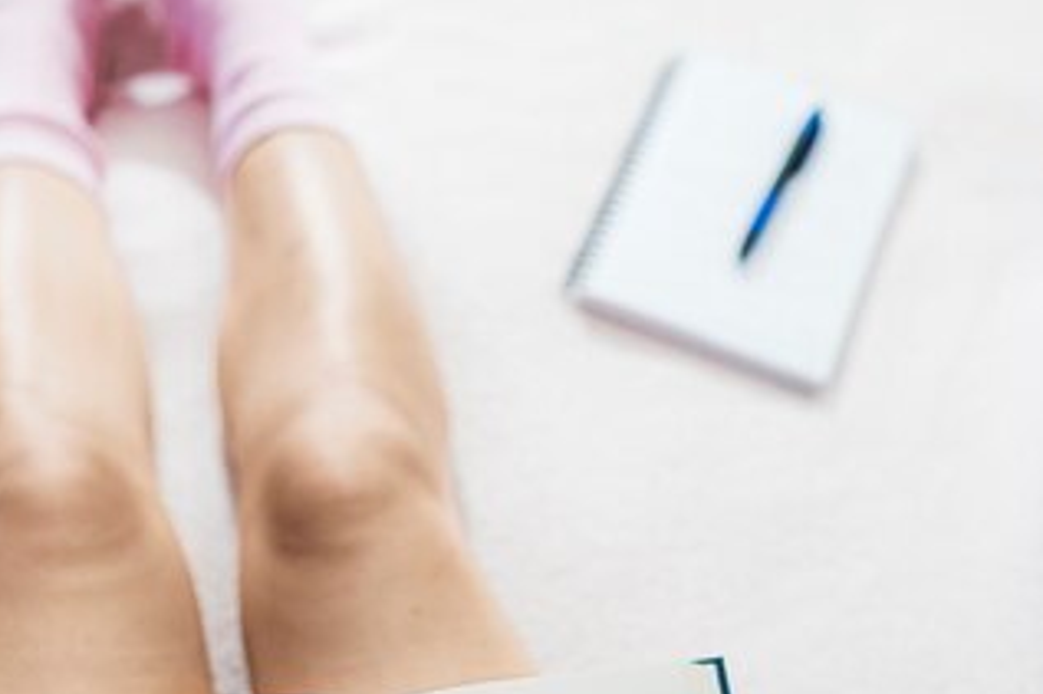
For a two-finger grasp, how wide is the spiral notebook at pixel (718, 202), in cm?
16.5 cm
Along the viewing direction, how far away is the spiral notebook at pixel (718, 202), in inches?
61.1 in
